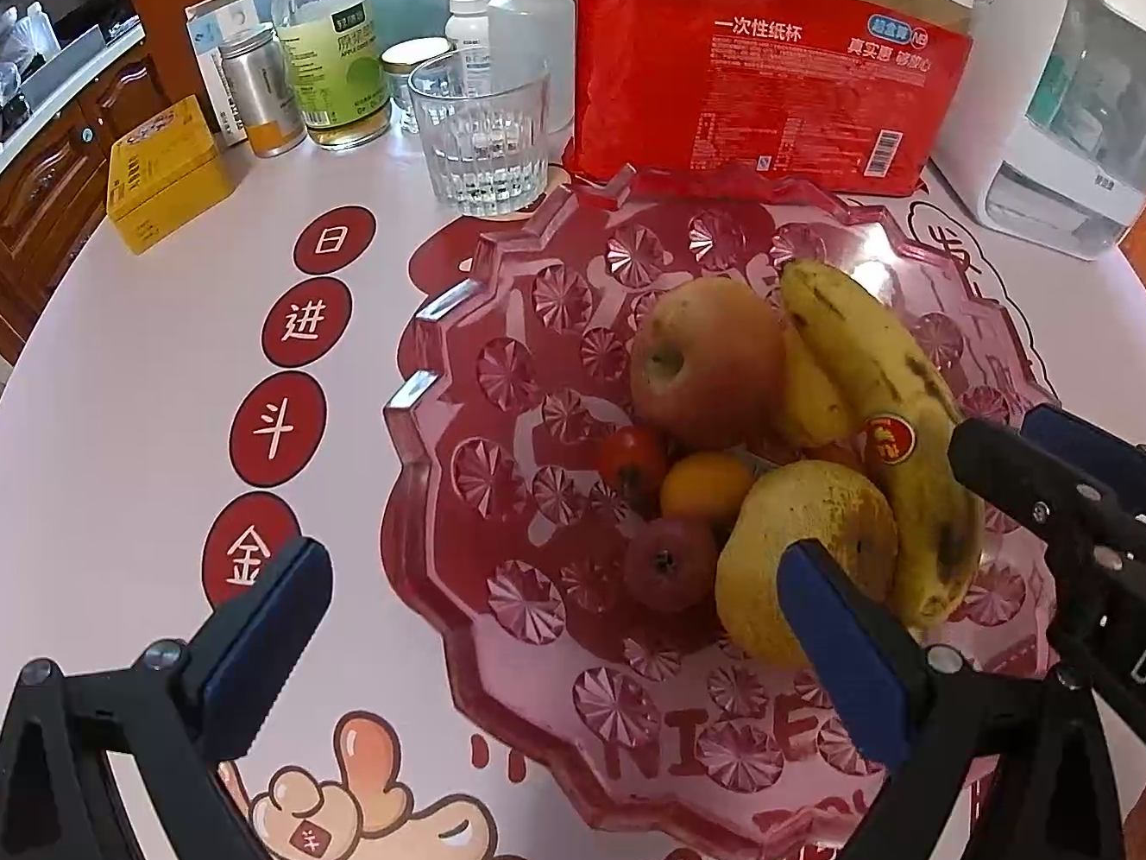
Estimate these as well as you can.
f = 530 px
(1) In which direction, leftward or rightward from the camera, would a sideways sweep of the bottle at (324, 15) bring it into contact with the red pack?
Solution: rightward
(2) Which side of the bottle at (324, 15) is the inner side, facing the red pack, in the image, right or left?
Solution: right
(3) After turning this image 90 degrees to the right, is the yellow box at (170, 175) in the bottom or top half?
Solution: top
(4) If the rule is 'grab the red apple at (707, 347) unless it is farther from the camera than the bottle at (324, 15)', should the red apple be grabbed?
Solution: yes
